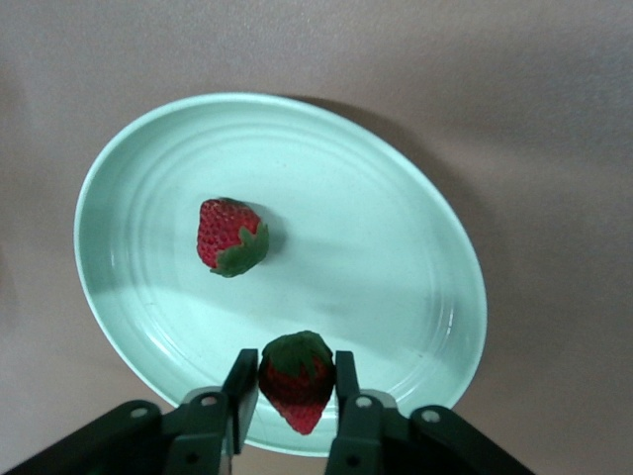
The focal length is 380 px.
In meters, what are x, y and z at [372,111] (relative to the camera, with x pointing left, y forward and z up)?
(-0.021, 0.154, 0.052)

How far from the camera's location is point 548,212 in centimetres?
15.6

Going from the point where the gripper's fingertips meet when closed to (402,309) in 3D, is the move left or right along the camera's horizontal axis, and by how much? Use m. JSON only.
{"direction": "right", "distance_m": 0.050}

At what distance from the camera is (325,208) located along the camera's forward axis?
173mm

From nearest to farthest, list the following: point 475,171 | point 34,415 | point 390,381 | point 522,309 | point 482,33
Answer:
point 482,33
point 475,171
point 522,309
point 390,381
point 34,415

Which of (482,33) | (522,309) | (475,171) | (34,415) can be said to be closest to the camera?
(482,33)

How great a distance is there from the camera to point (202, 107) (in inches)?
5.75

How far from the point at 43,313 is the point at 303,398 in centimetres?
22.1

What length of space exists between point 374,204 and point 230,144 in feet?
0.222

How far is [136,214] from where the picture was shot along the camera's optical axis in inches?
7.59

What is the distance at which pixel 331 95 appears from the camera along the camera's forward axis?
155 mm

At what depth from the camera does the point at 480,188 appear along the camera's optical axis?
15.8 centimetres

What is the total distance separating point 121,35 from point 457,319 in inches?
7.54

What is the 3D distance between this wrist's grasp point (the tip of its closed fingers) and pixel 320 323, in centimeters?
4.5

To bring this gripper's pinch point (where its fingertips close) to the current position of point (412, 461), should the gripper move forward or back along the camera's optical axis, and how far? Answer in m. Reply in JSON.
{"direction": "back", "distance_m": 0.059}

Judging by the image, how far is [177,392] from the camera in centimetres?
23.0

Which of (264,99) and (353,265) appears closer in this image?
(264,99)

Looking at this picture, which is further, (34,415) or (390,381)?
(34,415)

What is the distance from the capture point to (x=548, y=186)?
0.151 meters

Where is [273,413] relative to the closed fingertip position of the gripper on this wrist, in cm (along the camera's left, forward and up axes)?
(1.8, 6.8, -4.2)

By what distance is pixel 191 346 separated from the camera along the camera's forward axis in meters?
0.230

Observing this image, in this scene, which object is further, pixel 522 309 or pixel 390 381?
pixel 390 381

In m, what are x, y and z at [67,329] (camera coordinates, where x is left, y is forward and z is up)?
(0.176, 0.265, -0.061)

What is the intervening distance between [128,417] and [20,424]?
1.117 feet

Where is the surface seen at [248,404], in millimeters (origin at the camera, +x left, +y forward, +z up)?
(27, 144, -61)

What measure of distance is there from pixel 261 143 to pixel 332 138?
0.033m
